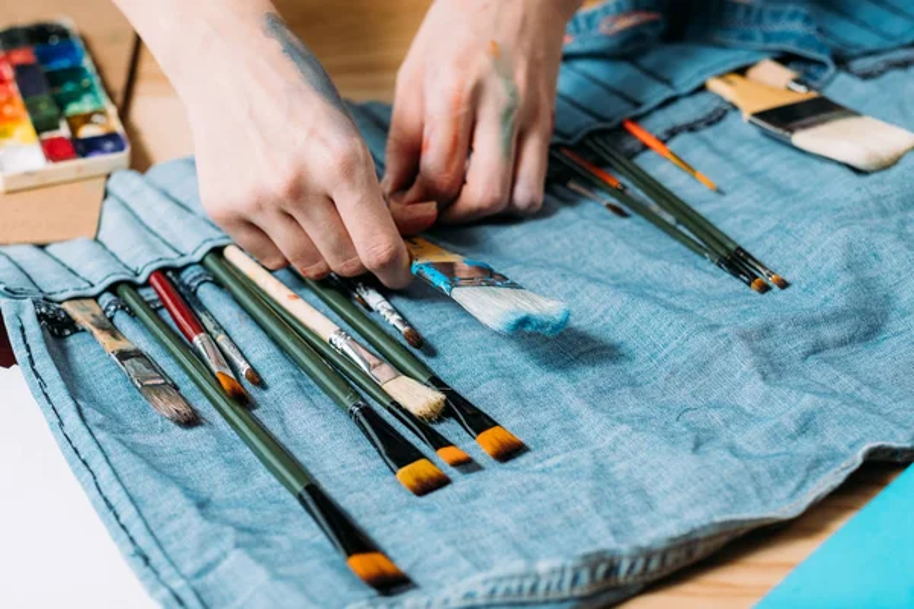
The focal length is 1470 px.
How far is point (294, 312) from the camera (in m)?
0.715
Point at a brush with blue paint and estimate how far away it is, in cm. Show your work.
Pixel: (486, 291)
Edge pixels: (407, 247), (561, 329)
Apparent size = √((561 − 407)² + (329 − 247)²) = 174 px
Actual size ≈ 8.2 cm
Distance from the camera = focal length × actual size ÷ apparent size = 1470 × 8.2 ÷ 174 = 69.3 cm
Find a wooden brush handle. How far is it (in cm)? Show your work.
Pixel: (281, 293)
Edge pixels: (226, 248), (332, 334)
Apparent size = √((332 − 226)² + (334 − 248)²) = 136 px
Actual size ≈ 6.8 cm
Distance from the camera = focal length × actual size ÷ apparent size = 1470 × 6.8 ÷ 136 = 73.5 cm
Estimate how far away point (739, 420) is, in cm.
63.6
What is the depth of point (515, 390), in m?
0.666
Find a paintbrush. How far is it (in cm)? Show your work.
Pixel: (276, 460)
Edge pixels: (118, 286), (395, 588)
Apparent size = √((395 − 118)² + (588 − 286)²) = 410 px
Actual size ≈ 17.0 cm
Distance from the camera = focal length × actual size ÷ apparent size = 1470 × 17.0 ÷ 410 = 61.0 cm
